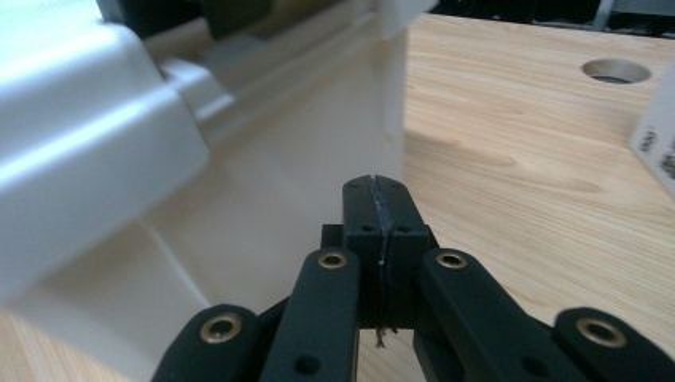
pixel x=432, y=53 camera distance: 38 cm.
camera-nearest of pixel x=282, y=123 and pixel x=507, y=312: Pixel x=507, y=312.
depth diff pixel x=101, y=304 - pixel x=628, y=336: 3 cm.
